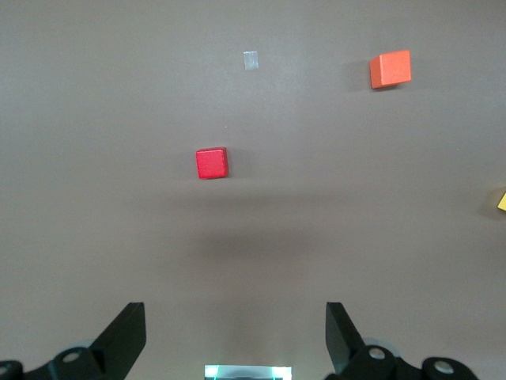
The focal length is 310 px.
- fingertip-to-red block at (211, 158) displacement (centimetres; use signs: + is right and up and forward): [-7, 9, 38]
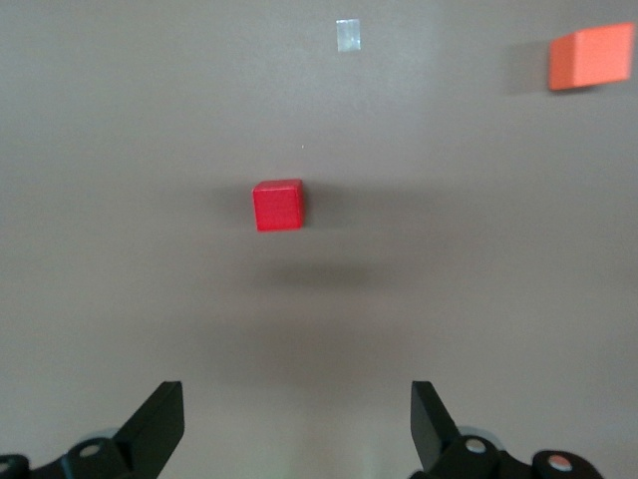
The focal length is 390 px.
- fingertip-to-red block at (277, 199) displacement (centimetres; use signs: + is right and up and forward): [-4, 9, 25]
